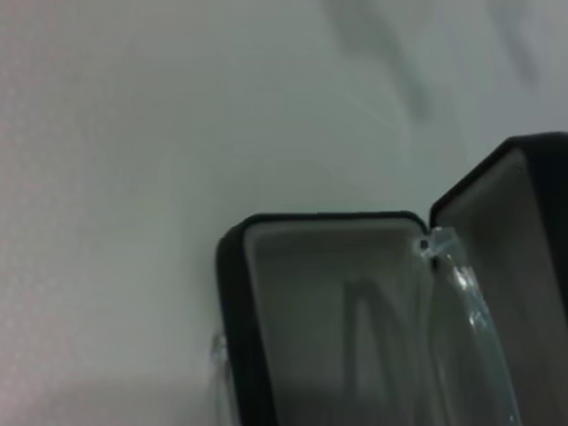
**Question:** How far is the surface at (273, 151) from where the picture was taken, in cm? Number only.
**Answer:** 24

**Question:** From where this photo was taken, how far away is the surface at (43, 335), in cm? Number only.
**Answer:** 19

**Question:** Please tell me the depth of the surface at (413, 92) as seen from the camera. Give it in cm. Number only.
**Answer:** 28

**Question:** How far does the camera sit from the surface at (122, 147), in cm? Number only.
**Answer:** 22

